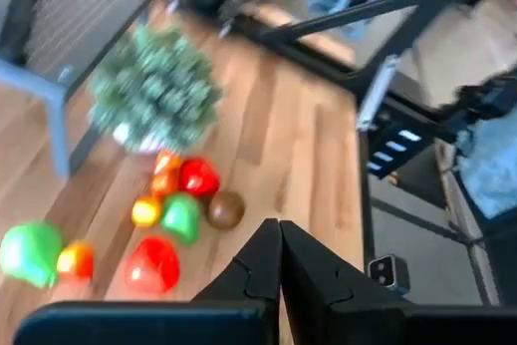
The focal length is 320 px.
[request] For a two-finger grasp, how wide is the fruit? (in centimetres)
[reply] 4.4 cm.
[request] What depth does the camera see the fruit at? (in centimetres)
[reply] 36.9 cm.
